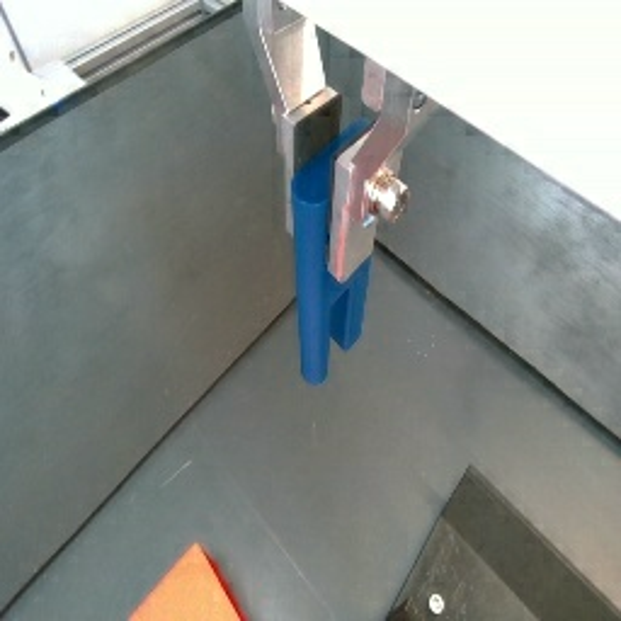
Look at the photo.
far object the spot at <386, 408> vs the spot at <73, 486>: the spot at <386, 408>
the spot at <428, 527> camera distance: 31.0 centimetres
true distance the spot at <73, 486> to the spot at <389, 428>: 26.9 centimetres
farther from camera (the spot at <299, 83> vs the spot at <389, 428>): the spot at <389, 428>
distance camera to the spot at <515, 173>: 37.0 centimetres
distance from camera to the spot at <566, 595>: 26.3 centimetres
